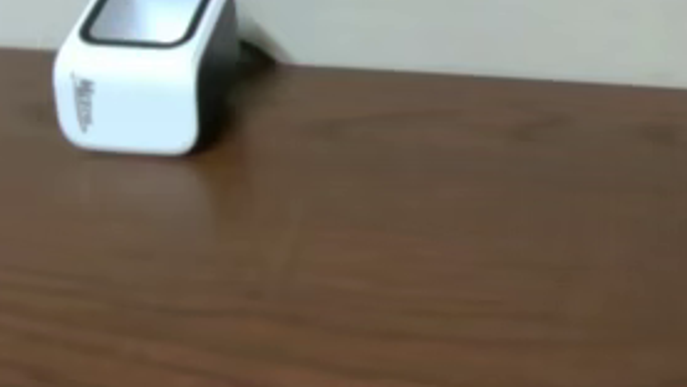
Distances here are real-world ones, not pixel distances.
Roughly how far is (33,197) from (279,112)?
6.25 inches

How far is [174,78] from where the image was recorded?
1.554 ft

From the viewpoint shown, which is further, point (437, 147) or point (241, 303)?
point (437, 147)

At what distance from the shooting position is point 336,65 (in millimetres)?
613

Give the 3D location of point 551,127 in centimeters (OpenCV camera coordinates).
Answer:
(13.8, -4.3, 51.6)

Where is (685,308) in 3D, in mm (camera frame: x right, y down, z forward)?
(159, 54, 356)

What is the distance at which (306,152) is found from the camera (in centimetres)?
50.3

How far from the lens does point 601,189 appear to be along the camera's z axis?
17.69 inches

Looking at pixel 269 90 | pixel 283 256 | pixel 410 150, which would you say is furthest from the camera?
pixel 269 90

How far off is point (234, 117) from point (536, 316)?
268 millimetres

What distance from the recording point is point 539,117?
53.1 centimetres

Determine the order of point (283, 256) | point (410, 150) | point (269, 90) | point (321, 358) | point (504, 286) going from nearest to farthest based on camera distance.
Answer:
point (321, 358) → point (504, 286) → point (283, 256) → point (410, 150) → point (269, 90)

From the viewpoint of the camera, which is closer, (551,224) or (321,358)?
(321,358)

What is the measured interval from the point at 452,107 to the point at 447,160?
0.07 m

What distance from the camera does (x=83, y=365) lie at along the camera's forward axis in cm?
35.2

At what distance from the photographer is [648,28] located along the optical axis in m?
0.54

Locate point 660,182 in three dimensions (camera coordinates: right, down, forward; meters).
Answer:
(0.187, -0.006, 0.451)

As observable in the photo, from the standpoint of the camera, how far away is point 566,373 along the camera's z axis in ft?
1.07

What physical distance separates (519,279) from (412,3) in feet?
0.86

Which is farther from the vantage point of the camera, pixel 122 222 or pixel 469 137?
pixel 469 137

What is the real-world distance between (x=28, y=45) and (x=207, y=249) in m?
0.33

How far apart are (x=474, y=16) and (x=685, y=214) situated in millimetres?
222

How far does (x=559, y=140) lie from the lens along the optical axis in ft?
1.65
